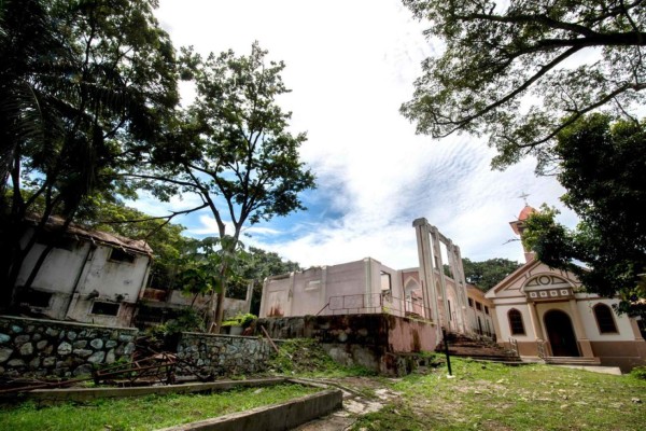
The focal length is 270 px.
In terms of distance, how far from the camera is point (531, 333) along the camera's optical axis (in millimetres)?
19875

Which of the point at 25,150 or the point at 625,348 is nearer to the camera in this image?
the point at 25,150

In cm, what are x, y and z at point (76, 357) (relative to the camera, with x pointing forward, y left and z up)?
(536, 492, -283)

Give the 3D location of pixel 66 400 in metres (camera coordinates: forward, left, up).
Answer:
(3.80, 3.64, -2.62)

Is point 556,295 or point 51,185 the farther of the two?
point 556,295

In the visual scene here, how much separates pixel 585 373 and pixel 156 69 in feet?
68.5

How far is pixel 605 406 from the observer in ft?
17.8

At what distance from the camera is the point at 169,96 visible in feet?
36.5

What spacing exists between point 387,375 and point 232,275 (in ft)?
23.4

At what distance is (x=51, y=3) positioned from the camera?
7.51 m

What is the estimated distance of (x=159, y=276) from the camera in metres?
26.6

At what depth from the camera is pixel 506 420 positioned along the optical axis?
4477mm

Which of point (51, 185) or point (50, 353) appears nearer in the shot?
point (50, 353)

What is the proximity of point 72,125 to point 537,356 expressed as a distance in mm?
28522

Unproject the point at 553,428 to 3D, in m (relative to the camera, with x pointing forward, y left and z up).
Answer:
(4.10, -3.53, -3.25)

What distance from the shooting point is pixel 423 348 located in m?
12.7

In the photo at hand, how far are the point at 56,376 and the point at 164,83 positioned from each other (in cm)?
1068

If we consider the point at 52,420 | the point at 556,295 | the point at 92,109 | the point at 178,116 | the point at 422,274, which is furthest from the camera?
the point at 556,295

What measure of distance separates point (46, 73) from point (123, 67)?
4367 mm

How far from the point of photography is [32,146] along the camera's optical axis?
5852 millimetres

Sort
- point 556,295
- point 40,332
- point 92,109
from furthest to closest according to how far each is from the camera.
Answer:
point 556,295
point 92,109
point 40,332

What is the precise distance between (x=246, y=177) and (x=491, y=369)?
46.2 ft

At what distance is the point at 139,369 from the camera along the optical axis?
4.92 metres
